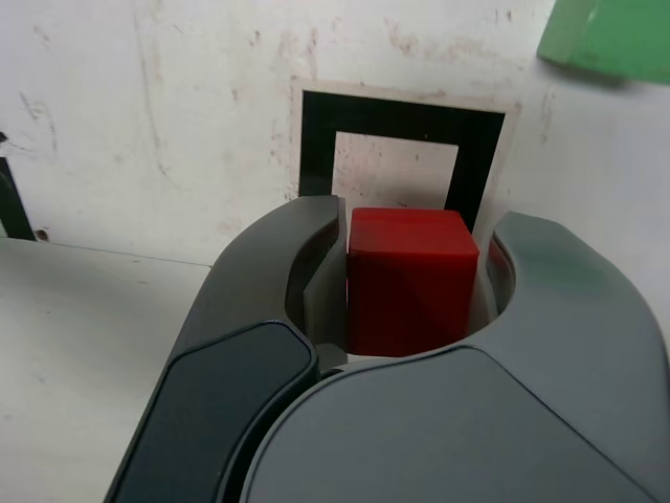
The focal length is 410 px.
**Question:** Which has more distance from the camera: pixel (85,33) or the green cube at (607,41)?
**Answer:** Pixel (85,33)

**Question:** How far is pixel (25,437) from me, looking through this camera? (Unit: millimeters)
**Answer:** ~381mm

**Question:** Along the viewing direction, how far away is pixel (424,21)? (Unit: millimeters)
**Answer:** ~174mm

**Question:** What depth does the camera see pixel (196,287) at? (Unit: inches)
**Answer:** ~10.6in

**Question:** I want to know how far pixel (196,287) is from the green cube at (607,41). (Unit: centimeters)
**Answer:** ~24.4cm

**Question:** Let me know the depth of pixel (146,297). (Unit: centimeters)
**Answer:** ~27.8cm

